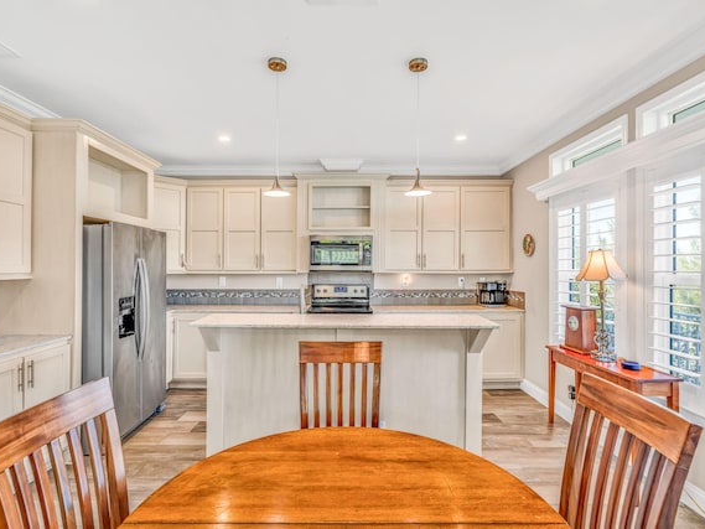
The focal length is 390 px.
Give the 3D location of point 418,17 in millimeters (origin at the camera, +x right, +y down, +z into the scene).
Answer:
(338, -1277, 2031)

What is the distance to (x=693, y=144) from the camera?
216cm

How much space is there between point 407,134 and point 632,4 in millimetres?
1988

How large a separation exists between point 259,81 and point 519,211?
128 inches

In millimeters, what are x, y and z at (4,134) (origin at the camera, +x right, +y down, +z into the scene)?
(-2233, -834, 2432)

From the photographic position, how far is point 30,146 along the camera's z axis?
104 inches

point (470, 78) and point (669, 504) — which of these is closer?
point (669, 504)

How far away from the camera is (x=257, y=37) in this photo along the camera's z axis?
2.18 m

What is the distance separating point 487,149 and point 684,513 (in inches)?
132

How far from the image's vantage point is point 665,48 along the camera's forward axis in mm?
2351

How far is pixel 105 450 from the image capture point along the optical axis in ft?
3.79

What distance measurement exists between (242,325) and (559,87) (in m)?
2.73

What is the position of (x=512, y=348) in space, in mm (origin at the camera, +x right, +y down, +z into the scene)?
(1786, 944, 4429)

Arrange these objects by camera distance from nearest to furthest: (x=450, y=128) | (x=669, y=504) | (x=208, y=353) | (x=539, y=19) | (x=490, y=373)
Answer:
(x=669, y=504)
(x=539, y=19)
(x=208, y=353)
(x=450, y=128)
(x=490, y=373)

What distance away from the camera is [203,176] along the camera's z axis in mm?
4920

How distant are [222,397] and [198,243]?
2.73m

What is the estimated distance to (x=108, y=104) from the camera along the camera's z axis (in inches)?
119

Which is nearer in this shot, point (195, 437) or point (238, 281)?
point (195, 437)

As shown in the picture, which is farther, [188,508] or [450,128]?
[450,128]

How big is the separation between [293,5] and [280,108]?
1246 millimetres

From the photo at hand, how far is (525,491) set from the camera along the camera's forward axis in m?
1.09

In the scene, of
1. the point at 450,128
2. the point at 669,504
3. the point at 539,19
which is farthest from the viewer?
the point at 450,128

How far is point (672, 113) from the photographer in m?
2.58
